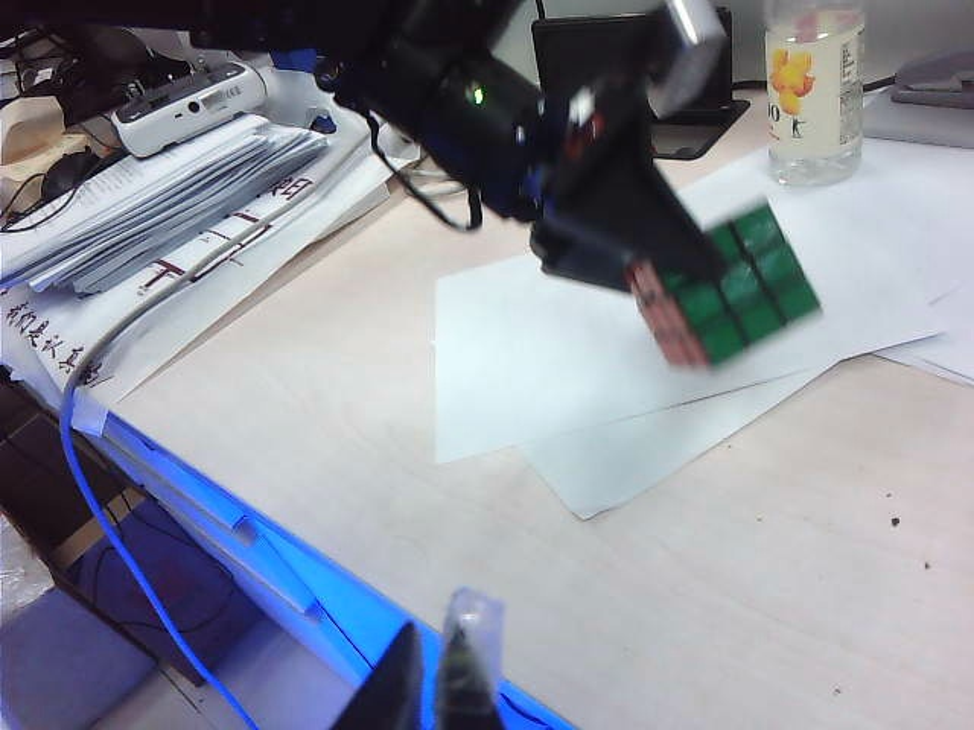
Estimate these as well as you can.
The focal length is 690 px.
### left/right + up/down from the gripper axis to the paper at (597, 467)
Go 60mm right and 168mm down.

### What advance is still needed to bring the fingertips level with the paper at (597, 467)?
About 235mm, forward only.

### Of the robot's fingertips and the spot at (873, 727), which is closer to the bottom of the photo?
The spot at (873, 727) is nearer the bottom of the photo than the robot's fingertips.

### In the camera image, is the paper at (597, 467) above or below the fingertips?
The paper at (597, 467) appears above the fingertips in the camera image.

